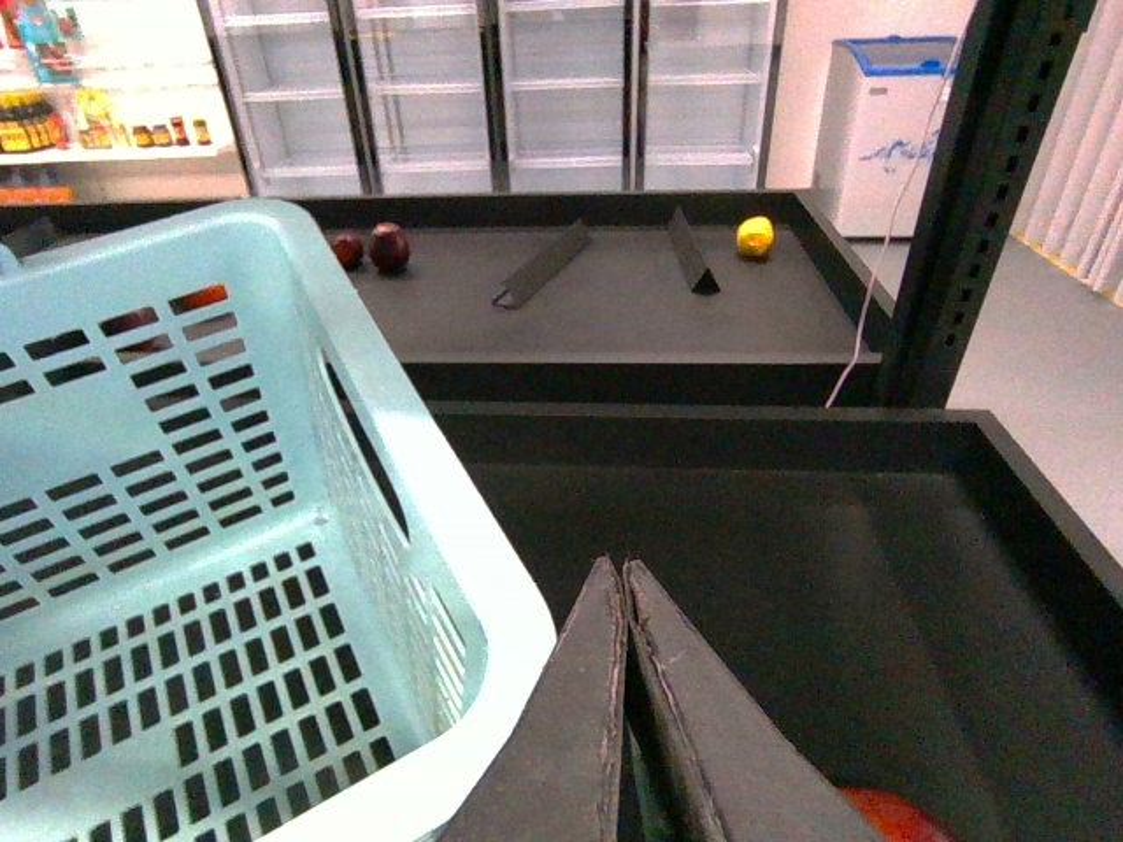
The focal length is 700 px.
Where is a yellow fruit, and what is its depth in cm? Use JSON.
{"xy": [755, 235], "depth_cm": 130.1}
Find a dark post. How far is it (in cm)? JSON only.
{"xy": [985, 192], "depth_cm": 64.9}
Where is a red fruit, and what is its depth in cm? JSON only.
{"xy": [894, 818], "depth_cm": 43.7}
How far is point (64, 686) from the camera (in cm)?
36.6
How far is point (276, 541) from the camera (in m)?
0.416
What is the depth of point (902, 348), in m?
0.786
